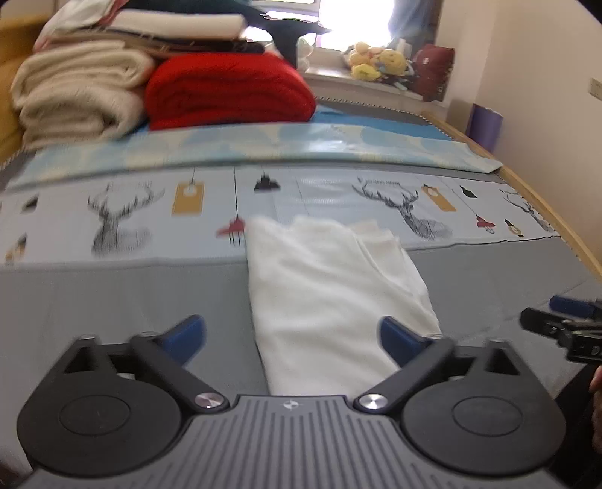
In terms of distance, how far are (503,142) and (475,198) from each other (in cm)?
89.3

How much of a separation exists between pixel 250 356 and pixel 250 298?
0.236 ft

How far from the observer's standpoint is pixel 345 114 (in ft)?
3.568

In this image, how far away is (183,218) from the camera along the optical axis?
0.488m

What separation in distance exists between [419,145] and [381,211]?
585 millimetres

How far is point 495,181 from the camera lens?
0.846 metres

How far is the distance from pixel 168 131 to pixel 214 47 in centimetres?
33.7

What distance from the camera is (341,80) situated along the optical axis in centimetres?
122.8

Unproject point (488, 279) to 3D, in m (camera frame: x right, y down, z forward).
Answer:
(0.381, 0.048, 0.451)

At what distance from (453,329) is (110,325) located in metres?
0.488

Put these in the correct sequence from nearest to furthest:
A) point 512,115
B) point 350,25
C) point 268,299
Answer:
point 268,299 < point 512,115 < point 350,25

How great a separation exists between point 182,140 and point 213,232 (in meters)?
0.470

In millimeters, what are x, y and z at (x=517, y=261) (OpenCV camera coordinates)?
(528, 16, 506)

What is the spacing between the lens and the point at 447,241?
524 mm

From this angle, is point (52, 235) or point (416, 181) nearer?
point (52, 235)

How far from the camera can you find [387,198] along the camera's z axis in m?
0.618

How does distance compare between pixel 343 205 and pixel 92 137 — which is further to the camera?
pixel 92 137

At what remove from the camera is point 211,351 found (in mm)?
310

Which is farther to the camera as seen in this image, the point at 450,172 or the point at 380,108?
the point at 380,108

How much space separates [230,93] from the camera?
2.524 feet

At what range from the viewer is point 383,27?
1555 millimetres

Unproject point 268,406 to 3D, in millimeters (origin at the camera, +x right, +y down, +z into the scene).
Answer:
(-6, 36, 60)

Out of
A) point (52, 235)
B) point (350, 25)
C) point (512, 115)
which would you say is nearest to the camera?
point (52, 235)
